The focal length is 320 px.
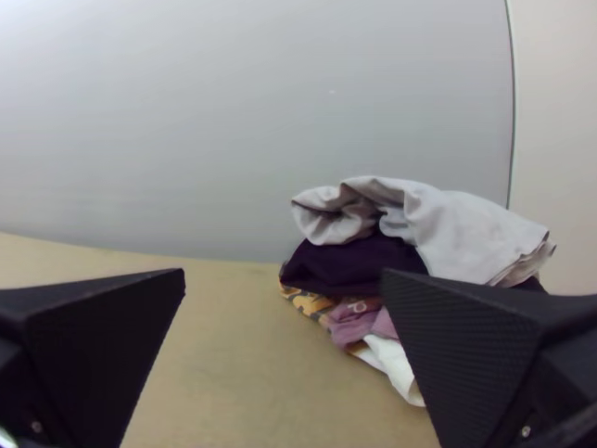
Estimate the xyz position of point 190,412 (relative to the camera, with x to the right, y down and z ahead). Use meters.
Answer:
(-0.088, 0.160, 0.223)

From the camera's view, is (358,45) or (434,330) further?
(358,45)

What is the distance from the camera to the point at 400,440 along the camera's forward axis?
0.669 ft

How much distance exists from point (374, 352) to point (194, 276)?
32.1 cm

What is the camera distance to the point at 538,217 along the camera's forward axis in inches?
25.06

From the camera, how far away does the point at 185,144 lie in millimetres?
563

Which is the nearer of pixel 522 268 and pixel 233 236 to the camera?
pixel 522 268

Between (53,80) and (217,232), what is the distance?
0.511 meters

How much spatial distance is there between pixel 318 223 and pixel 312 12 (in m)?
0.439

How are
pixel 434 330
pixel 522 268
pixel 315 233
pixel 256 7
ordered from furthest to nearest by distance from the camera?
1. pixel 256 7
2. pixel 315 233
3. pixel 522 268
4. pixel 434 330

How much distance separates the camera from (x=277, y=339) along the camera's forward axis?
0.348 meters

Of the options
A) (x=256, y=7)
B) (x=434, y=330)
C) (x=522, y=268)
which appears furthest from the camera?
(x=256, y=7)

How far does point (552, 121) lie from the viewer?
0.591 meters

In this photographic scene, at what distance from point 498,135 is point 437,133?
0.180 m

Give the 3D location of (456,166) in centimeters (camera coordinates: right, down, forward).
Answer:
(34.7, -11.9, 62.8)

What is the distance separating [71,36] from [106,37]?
0.099m

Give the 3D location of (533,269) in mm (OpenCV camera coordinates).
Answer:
(226, 49, 244)

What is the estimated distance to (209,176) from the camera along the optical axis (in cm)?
58.2

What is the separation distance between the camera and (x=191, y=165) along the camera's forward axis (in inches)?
22.60

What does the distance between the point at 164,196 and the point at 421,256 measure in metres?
0.494

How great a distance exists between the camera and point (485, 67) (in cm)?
57.7

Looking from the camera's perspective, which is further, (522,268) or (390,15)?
(390,15)

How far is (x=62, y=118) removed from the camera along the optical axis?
516 mm
